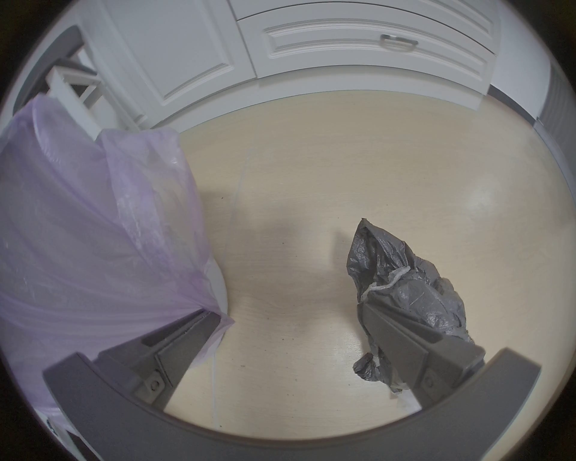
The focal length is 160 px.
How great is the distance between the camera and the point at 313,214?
0.679ft

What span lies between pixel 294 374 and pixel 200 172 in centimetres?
40.0

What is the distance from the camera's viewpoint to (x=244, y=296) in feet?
0.603

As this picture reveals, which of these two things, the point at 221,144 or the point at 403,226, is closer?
the point at 403,226

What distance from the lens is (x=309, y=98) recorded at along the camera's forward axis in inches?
14.34

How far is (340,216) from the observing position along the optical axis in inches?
7.69

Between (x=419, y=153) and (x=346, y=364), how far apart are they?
0.338 m

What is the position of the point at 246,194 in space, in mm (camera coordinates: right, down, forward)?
(-69, -60, 252)

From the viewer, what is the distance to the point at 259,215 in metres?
0.227

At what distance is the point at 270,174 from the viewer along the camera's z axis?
258 millimetres

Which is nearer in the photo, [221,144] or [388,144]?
[388,144]

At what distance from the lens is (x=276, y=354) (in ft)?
0.481

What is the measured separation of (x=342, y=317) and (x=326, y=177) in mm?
191

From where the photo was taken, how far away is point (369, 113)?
11.06 inches

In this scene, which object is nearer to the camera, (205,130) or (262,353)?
(262,353)

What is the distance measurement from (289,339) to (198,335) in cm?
11.8

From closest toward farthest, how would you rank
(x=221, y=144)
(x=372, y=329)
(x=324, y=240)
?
(x=372, y=329) < (x=324, y=240) < (x=221, y=144)

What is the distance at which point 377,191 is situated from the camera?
198 millimetres

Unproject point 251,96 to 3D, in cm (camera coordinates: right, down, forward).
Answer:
(-11.6, -42.5, 39.2)

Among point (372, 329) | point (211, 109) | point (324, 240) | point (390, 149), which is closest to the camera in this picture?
point (372, 329)

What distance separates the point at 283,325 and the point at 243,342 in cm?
5.6

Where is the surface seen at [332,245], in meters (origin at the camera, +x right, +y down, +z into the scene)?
(0.054, 0.017, 0.183)

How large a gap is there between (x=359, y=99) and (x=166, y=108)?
0.638 metres
